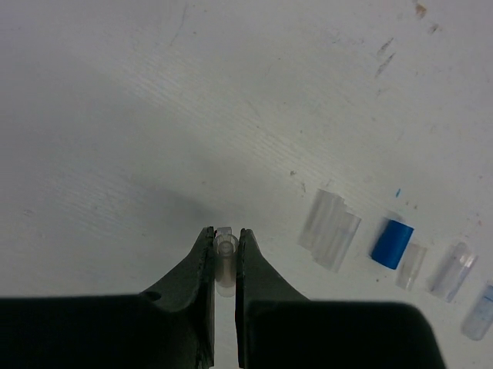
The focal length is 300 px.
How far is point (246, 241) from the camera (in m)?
0.130
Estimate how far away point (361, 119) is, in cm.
19.2
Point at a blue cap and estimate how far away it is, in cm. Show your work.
Location: (389, 249)
Edges: (382, 264), (401, 222)
Size in the image = √((401 - 382)² + (264 - 222)²) = 46 px
Real size ≈ 3.1 cm
Depth = focal length · real size / size in the image = 300 · 3.1 / 46 = 20.2 cm
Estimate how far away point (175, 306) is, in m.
0.068
